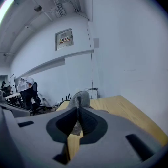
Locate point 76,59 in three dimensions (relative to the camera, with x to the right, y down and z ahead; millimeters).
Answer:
(-148, -527, 971)

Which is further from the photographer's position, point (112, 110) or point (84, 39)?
point (84, 39)

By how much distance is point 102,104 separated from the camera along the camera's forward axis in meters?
0.377

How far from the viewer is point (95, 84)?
3.463 feet

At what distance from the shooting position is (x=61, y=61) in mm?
1074

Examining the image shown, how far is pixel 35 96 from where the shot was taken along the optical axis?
0.942 m

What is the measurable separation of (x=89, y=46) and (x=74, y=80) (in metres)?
0.789

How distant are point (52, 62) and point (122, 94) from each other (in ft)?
5.024

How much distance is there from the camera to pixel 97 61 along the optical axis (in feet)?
3.069

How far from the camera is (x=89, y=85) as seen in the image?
106.7cm

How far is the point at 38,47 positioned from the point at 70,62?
1.244 meters

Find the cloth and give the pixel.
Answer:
[80, 99]

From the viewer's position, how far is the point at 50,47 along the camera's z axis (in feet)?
2.925

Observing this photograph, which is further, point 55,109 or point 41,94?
point 41,94

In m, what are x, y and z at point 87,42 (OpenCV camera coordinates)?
(0.100, -0.845, 0.844)

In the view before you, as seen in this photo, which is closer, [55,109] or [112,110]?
[112,110]

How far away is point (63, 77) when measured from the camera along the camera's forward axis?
1.143 metres

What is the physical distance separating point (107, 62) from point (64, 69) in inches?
37.35
